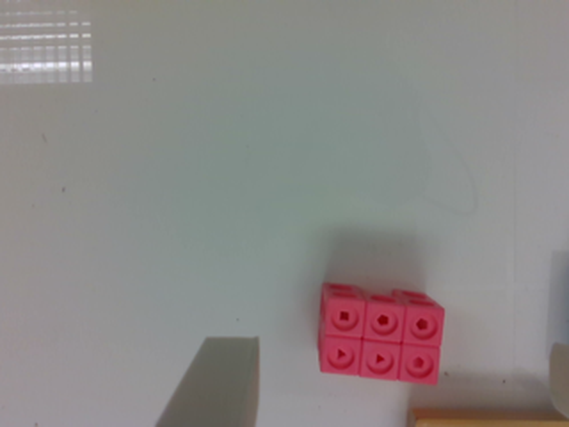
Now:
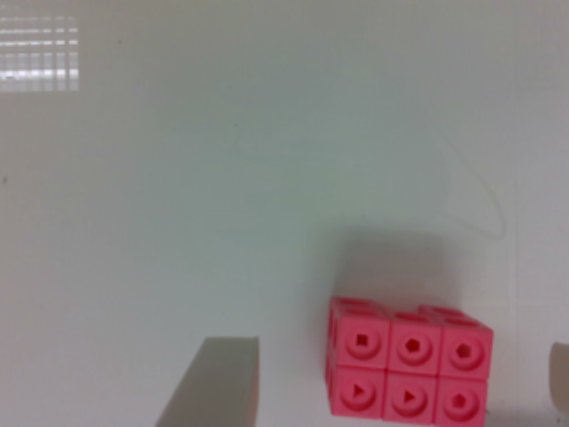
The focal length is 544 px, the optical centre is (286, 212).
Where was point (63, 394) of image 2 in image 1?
[111, 357]
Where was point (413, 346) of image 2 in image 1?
[383, 320]
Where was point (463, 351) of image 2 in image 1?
[421, 324]
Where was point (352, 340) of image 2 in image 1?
[337, 316]
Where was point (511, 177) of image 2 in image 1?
[467, 187]
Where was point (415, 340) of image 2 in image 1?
[384, 316]
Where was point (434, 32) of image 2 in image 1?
[407, 71]
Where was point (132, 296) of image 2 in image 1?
[165, 280]
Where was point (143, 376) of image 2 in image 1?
[174, 343]
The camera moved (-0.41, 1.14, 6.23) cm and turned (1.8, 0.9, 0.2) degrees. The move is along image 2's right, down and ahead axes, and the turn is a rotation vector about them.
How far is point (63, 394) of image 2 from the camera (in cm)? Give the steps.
Match in image 1: (111, 357)
Lens distortion: small
With the camera's turn undone = (111, 357) rotated by (-1.8, -0.9, -0.2) degrees = (100, 377)
Disparity in x = 100 - 63 = 37 px
Pixels from centre = 100 - 286 = -186 px
Depth = (focal length * move right - pixels from centre * move ahead) / disparity = (544 * (-0.41) - (-186) * 6.23) / 37 = (-223.04 - (-1158.78)) / 37 = 935.74 / 37 = 25.3 cm
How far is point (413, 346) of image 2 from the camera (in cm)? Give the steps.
Match in image 1: (383, 320)
Lens distortion: small
With the camera's turn undone = (383, 320) rotated by (-1.8, -0.9, -0.2) degrees = (375, 337)
Disparity in x = 375 - 413 = -38 px
Pixels from centre = 375 - 286 = 89 px
Depth = (focal length * move right - pixels from centre * move ahead) / disparity = (544 * (-0.41) - 89 * 6.23) / (-38) = (-223.04 - 554.47) / (-38) = -777.51 / (-38) = 20.5 cm
